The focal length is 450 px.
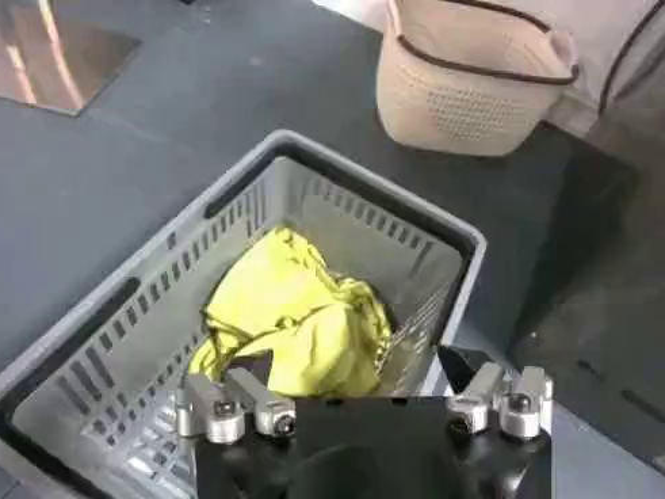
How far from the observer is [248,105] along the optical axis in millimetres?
1104

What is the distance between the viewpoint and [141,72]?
3.712 feet

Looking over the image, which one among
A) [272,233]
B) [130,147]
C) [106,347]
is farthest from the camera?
[130,147]

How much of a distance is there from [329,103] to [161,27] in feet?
1.82

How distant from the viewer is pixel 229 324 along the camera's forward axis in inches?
23.04

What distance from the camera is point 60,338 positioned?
1.245 feet

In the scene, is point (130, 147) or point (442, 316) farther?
point (130, 147)

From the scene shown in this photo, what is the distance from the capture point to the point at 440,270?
57.6cm

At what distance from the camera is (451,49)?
3.718ft

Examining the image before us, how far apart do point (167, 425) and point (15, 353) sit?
26.6cm

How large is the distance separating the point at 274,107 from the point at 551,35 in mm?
685

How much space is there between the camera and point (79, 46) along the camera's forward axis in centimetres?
115.5

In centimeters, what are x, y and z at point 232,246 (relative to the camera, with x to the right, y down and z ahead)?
(-13.3, -0.4, 59.3)

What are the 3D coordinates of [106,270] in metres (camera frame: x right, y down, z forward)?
(-0.383, 0.036, 0.758)

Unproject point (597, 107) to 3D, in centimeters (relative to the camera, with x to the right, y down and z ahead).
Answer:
(74.0, -39.4, 122.9)

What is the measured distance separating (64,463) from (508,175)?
1.03 metres

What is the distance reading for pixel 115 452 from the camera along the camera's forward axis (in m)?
0.52

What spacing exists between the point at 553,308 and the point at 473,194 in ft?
1.38

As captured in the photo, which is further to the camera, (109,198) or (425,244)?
(109,198)

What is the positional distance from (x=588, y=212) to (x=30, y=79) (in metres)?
1.35

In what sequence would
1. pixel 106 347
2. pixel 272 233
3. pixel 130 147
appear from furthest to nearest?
pixel 130 147 > pixel 272 233 > pixel 106 347

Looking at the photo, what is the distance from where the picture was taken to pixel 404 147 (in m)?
1.08
